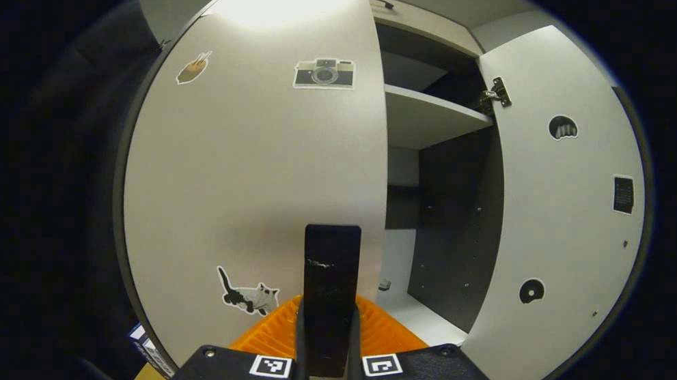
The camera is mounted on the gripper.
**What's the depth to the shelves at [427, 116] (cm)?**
Looks like 31.2 cm.

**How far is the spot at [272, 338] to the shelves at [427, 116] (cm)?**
They're about 36.3 cm apart.

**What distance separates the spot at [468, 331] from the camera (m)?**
That's 0.265 m.

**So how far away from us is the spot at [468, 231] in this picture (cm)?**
Approximately 34.5 cm.

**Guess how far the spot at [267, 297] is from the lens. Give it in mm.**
Estimated at 135 mm.

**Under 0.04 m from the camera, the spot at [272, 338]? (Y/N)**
N

